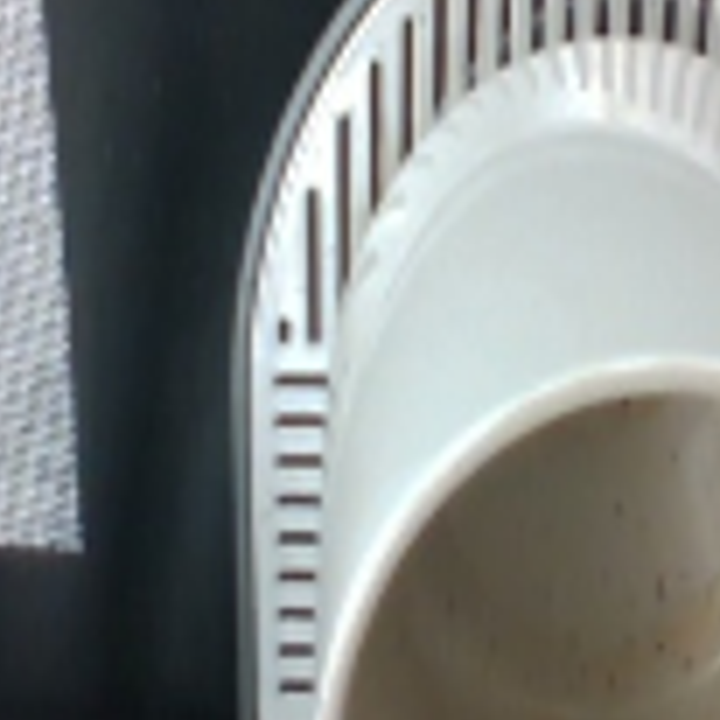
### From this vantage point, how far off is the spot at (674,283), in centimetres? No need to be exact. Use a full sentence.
Looking through the camera, the spot at (674,283) is about 24 cm away.

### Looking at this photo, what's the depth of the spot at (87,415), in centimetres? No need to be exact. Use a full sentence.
The spot at (87,415) lies at roughly 35 cm from the camera.

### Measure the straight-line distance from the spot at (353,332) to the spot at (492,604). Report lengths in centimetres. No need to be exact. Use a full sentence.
The distance of the spot at (353,332) from the spot at (492,604) is about 5 cm.

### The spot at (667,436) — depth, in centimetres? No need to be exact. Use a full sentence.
From where the picture was taken, the spot at (667,436) is about 32 cm away.

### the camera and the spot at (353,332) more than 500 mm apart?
No

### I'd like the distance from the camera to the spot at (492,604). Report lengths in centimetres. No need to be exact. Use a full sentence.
The camera is separated from the spot at (492,604) by 33 cm.

